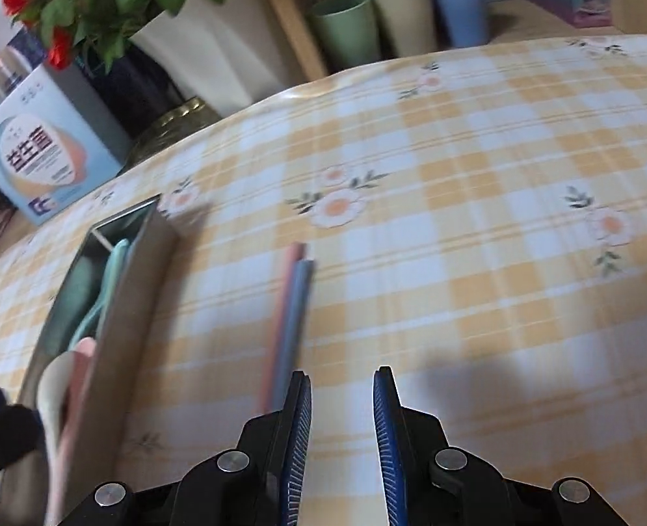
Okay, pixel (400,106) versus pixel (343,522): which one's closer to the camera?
pixel (343,522)
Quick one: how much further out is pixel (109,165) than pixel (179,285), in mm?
285 mm
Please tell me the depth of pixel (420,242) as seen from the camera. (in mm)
226 mm
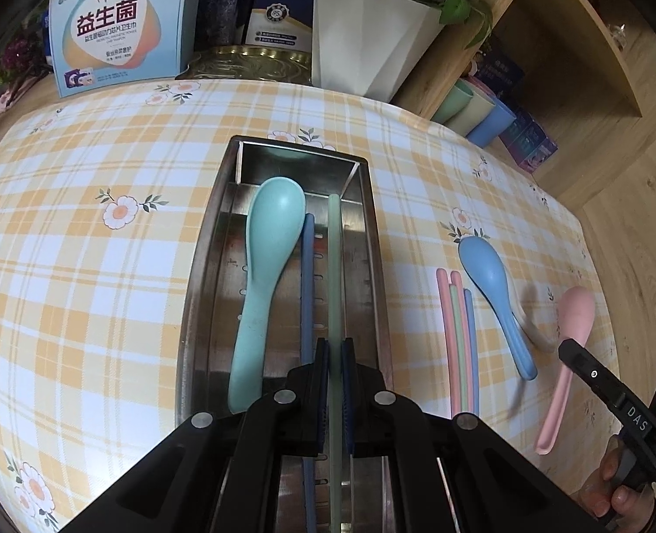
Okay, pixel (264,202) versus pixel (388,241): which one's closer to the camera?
pixel (264,202)
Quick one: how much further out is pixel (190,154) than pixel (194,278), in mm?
81 mm
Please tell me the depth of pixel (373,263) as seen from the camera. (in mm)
143 mm
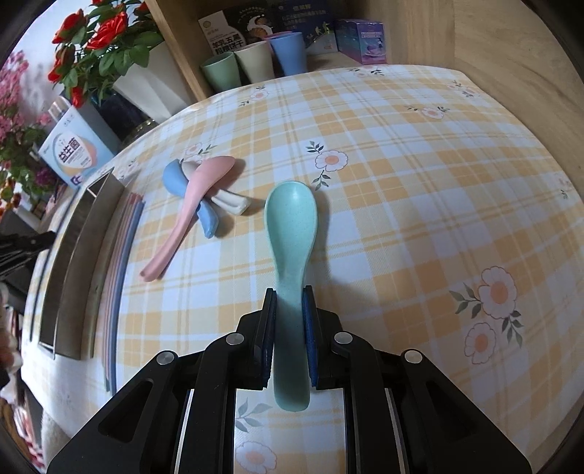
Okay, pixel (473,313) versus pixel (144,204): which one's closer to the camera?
pixel (473,313)
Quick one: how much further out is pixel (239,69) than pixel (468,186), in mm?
207 mm
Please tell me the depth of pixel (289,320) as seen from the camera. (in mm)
111 mm
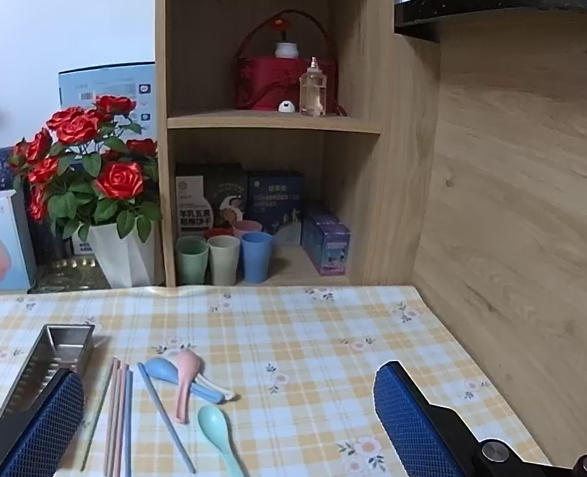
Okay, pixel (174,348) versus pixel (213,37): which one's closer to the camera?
pixel (174,348)
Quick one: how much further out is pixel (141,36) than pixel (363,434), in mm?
398 mm
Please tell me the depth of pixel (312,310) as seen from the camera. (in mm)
765 mm
